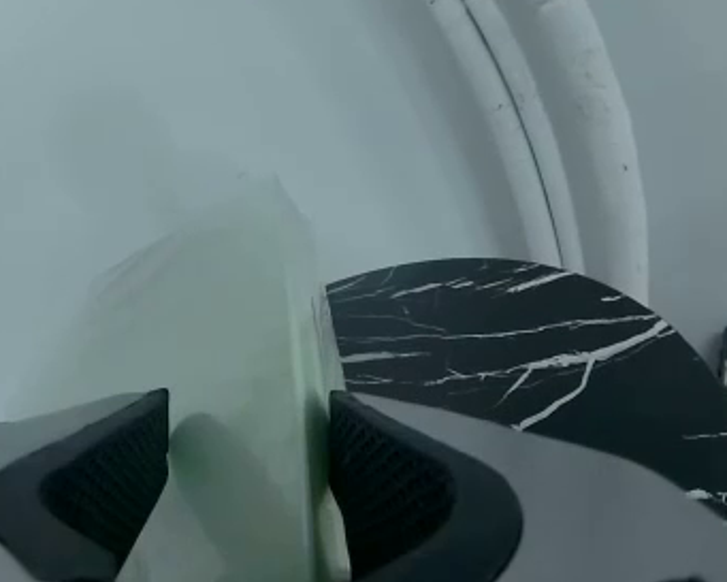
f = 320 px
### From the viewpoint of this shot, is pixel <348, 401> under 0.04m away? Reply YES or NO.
NO.

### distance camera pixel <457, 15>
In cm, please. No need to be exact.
48cm.

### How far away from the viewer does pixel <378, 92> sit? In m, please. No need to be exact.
0.76m.

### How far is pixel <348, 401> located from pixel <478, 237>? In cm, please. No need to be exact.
101cm.

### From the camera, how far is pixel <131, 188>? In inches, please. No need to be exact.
19in.

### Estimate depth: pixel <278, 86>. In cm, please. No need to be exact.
61cm.

